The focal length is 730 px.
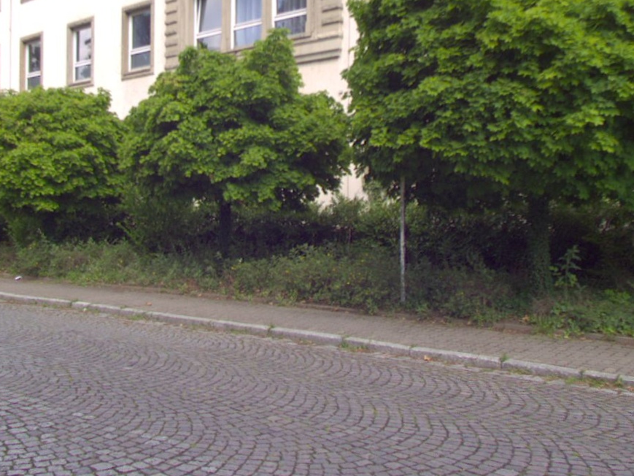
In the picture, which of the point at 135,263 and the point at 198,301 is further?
the point at 135,263

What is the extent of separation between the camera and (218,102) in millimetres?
12245

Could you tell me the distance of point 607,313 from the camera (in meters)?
9.50

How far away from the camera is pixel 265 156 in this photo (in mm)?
11987

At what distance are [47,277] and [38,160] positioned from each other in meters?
2.55

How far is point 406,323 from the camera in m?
10.2

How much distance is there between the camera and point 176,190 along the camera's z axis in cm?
1326

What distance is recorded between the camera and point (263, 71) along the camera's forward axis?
12808mm

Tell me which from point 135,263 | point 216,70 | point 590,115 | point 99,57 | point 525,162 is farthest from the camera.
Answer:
point 99,57

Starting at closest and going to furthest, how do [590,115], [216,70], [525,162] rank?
[590,115]
[525,162]
[216,70]

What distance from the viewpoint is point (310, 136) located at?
1228 cm

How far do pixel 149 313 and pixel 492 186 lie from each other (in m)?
5.43

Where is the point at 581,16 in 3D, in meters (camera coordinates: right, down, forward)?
(2.99, -2.48, 8.75)

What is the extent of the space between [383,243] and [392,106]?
21.5 ft

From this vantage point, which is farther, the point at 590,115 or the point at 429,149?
the point at 429,149

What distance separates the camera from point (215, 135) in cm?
1246

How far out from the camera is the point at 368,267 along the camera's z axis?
1329 cm

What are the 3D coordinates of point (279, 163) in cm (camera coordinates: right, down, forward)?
(-65, -123, 1233)

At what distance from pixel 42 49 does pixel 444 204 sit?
1851 centimetres

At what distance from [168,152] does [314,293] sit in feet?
11.5

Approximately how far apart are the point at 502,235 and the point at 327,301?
179 inches

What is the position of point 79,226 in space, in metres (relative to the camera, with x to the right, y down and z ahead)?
(-7.04, -0.31, 20.84)

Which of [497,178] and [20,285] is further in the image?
[20,285]
